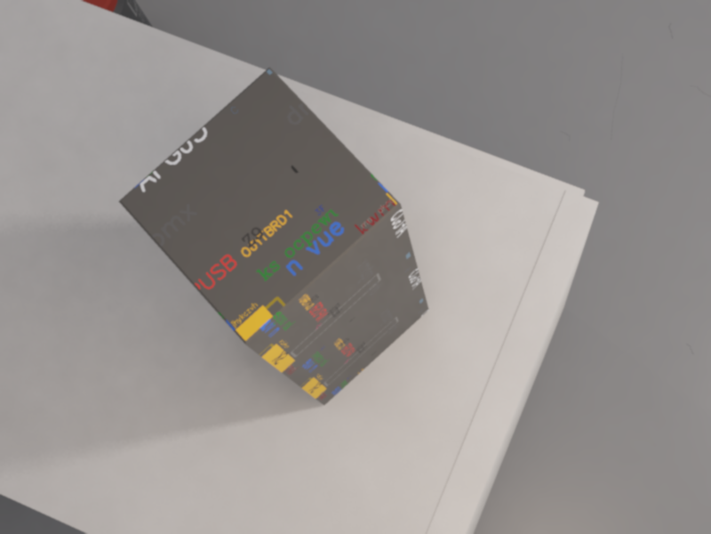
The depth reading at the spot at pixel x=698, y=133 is 38.5 in.
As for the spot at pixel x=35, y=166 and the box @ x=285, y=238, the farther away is the spot at pixel x=35, y=166.
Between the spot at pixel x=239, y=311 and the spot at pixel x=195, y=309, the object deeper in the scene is the spot at pixel x=195, y=309.
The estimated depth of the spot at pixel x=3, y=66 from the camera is 27.6 in.
